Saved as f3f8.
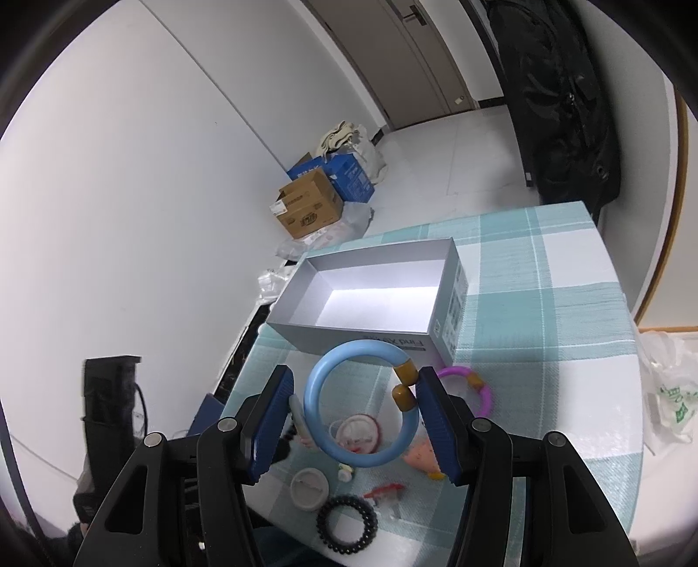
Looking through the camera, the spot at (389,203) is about 1.304 meters away.
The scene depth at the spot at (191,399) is 0.885 meters.
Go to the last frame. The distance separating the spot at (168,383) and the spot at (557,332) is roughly 1.125 meters.
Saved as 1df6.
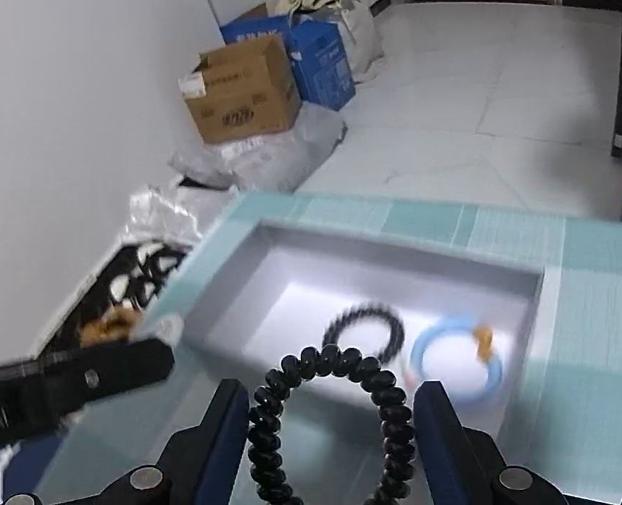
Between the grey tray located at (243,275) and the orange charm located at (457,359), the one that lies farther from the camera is the grey tray.
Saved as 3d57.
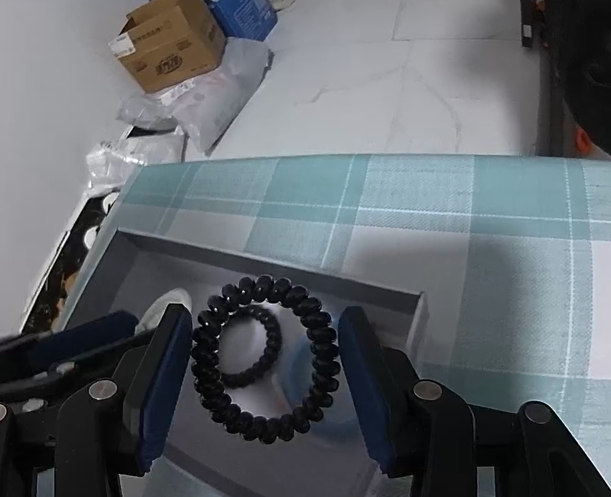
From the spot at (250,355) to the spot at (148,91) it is 1.059 meters.
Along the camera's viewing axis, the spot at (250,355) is 0.210 meters out.
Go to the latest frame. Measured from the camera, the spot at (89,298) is 0.202 meters away.
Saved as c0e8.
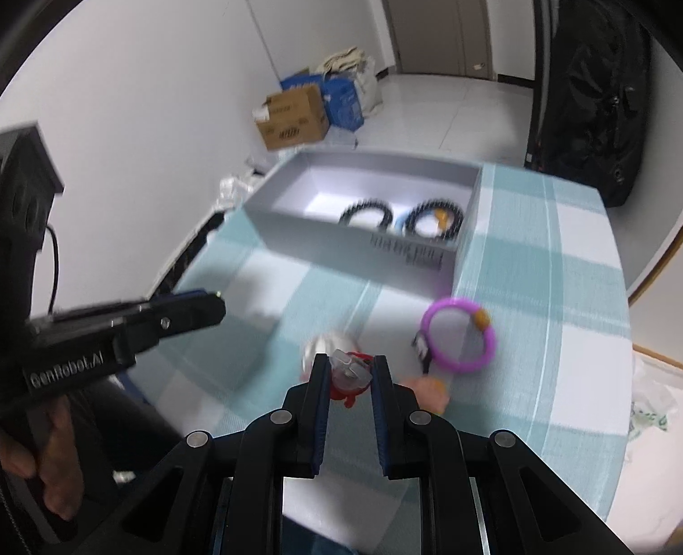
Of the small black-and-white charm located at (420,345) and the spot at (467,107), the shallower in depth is the small black-and-white charm located at (420,345).
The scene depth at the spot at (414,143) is 1.131 meters.
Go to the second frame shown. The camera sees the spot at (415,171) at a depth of 1.091 meters.
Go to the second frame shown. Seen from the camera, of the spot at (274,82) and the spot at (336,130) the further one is the spot at (336,130).
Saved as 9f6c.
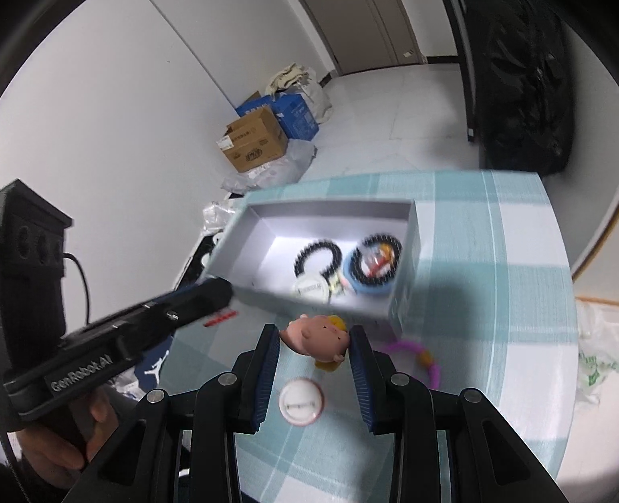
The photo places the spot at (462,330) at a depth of 0.157 meters.
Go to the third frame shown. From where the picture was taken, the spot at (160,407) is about 0.078 meters away.
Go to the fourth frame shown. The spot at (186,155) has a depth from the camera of 0.863 meters.
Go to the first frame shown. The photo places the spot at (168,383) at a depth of 0.810 meters.
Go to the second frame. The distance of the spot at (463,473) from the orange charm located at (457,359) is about 0.179 meters.
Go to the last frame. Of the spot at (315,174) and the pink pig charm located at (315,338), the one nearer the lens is the pink pig charm located at (315,338).
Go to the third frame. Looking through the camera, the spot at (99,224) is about 0.938 meters away.
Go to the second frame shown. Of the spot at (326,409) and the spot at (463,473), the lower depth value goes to the spot at (463,473).
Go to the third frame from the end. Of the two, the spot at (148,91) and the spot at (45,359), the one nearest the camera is the spot at (45,359).
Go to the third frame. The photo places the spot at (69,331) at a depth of 0.153 meters.
